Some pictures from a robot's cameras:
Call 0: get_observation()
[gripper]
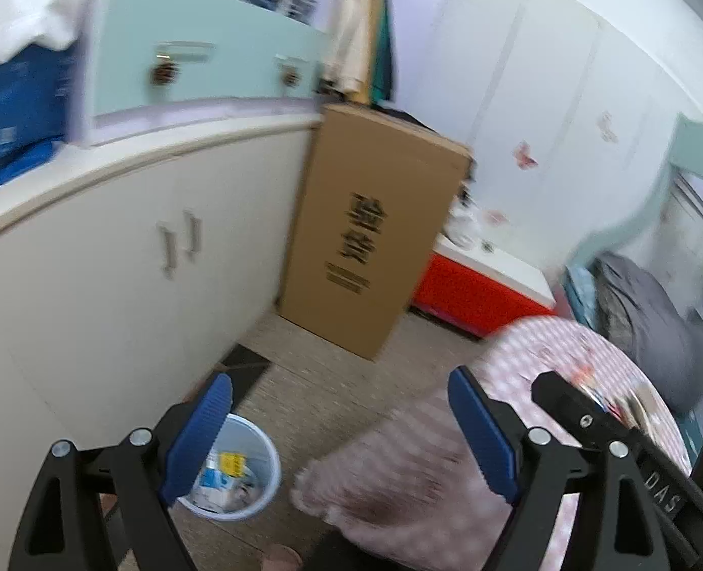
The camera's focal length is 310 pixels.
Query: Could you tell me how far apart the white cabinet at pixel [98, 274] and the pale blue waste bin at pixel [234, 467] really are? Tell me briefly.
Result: My estimate is 57.3 cm.
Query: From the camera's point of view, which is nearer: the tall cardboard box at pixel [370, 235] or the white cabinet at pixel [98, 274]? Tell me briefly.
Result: The white cabinet, I think.
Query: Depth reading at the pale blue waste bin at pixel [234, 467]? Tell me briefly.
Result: About 65.5 cm from the camera.
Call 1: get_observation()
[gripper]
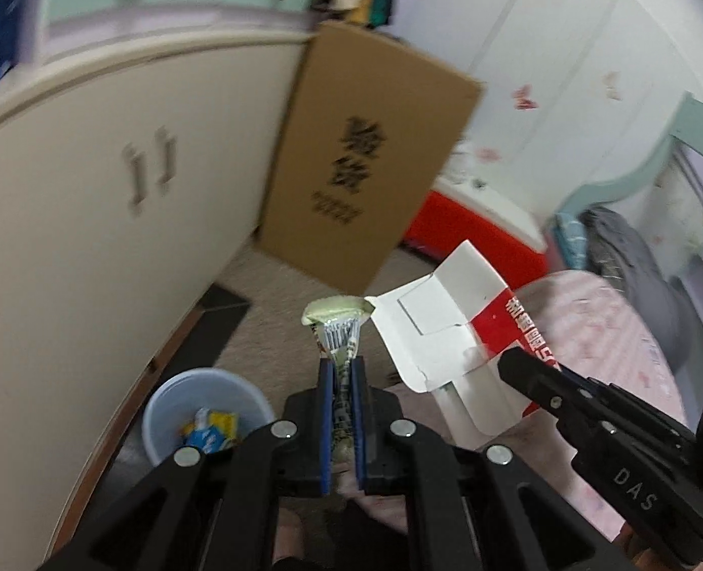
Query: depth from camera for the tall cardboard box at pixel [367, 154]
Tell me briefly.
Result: Roughly 78.7 cm from the viewpoint.
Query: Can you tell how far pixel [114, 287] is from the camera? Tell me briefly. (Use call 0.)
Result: Maybe 40.7 cm.
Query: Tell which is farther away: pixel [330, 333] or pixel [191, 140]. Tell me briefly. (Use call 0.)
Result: I think pixel [330, 333].
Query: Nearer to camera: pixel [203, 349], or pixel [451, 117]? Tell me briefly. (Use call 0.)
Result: Pixel [203, 349], it seems.
